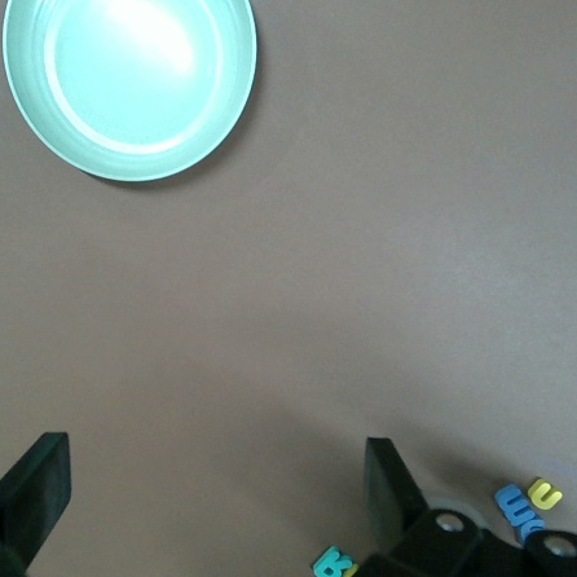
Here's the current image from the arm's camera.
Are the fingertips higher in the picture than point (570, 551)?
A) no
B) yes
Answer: B) yes
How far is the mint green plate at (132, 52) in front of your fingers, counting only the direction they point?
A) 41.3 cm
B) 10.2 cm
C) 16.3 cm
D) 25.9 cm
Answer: D) 25.9 cm
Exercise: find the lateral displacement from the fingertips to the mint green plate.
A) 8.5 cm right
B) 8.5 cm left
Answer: B) 8.5 cm left
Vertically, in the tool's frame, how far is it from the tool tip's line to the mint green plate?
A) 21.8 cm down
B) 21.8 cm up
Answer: B) 21.8 cm up
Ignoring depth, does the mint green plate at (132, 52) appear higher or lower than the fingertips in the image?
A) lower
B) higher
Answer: B) higher
